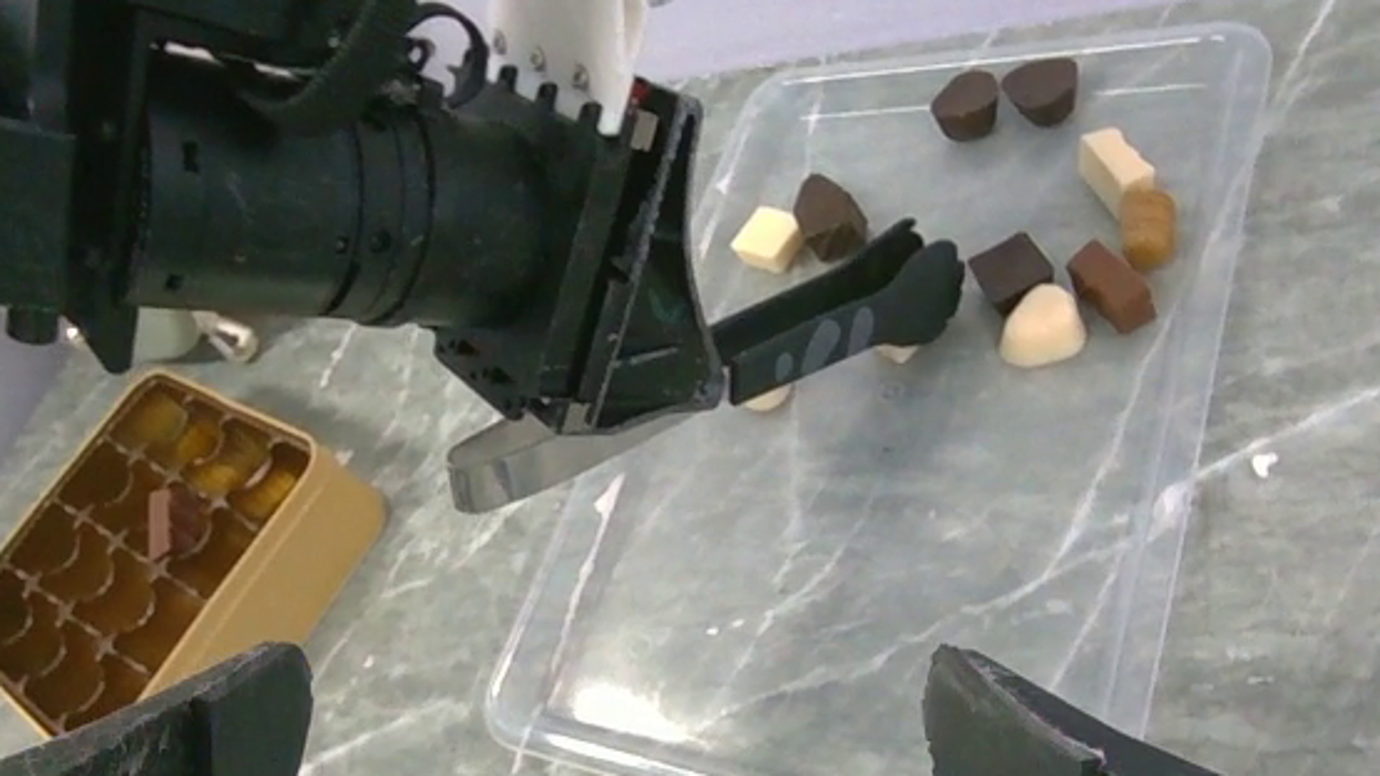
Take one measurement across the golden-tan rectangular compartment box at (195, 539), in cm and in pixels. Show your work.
Real size ≈ 18.1 cm
Edge pixels: (45, 730), (286, 426)
Apparent size = √((286 − 45)² + (730 − 426)²) = 388 px
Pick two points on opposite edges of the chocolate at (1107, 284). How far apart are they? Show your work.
Real size ≈ 3.8 cm
Edge pixels: (1076, 253), (1145, 322)
Apparent size = √((1145 − 1076)² + (322 − 253)²) = 98 px
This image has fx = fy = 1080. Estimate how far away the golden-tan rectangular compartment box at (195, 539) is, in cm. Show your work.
Distance from the camera = focal length × real size ÷ apparent size = 1080 × 18.1 ÷ 388 = 50.4 cm
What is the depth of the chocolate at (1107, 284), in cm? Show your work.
Distance from the camera = focal length × real size ÷ apparent size = 1080 × 3.8 ÷ 98 = 41.9 cm
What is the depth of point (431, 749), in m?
0.47
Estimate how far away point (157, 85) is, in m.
0.22
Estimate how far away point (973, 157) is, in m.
0.50
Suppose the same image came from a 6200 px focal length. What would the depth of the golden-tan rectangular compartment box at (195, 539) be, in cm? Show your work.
Distance from the camera = focal length × real size ÷ apparent size = 6200 × 18.1 ÷ 388 = 289.2 cm
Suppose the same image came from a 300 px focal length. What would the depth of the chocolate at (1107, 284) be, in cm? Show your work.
Distance from the camera = focal length × real size ÷ apparent size = 300 × 3.8 ÷ 98 = 11.6 cm
